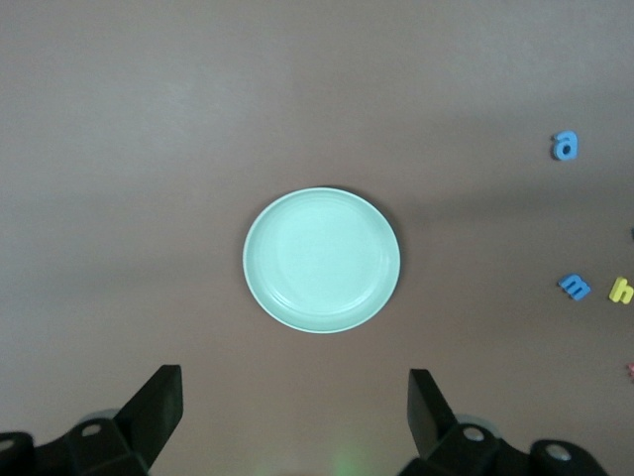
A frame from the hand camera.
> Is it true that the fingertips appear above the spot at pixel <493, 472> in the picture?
yes
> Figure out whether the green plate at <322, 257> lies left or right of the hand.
right
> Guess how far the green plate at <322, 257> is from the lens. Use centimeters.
51.1 cm
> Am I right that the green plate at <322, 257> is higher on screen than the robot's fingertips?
yes
